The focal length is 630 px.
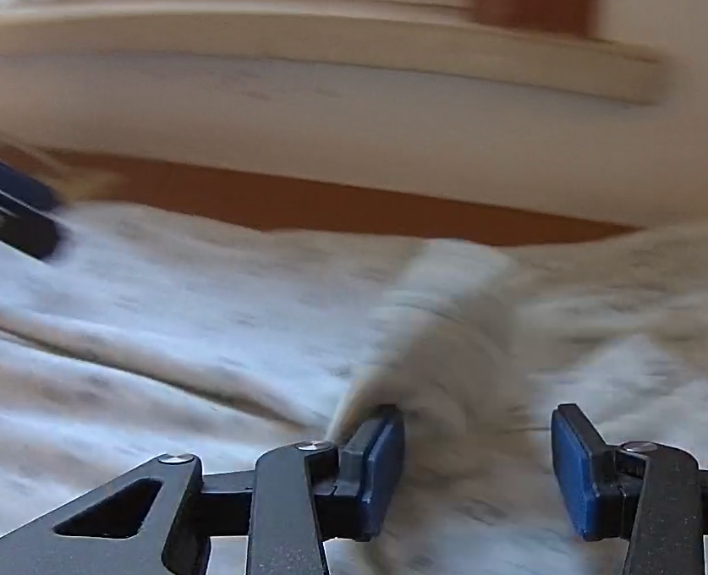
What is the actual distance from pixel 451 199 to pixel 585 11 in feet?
0.477

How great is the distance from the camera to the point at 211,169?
0.427 meters

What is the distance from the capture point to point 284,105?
1.311 feet

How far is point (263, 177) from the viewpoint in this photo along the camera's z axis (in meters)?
0.420

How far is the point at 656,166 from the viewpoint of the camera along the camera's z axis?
351 millimetres

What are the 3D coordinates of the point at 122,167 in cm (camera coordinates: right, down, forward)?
(-16.9, -8.4, 42.8)

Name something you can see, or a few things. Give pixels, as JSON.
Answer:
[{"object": "bunched sleeve", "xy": [447, 329]}]

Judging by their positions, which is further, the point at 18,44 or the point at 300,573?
the point at 18,44

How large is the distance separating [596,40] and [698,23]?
6.3 cm

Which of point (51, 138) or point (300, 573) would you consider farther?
point (51, 138)

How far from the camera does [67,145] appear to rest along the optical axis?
0.459 m

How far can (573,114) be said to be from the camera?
35.2 centimetres

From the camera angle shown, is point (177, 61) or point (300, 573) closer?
point (300, 573)

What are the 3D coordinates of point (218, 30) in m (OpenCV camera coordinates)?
(-0.089, -0.156, 0.363)

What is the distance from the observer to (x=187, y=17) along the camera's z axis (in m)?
0.365

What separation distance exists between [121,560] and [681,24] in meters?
0.370

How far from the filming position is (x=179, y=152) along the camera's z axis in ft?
1.429

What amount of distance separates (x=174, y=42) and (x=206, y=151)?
8.3cm
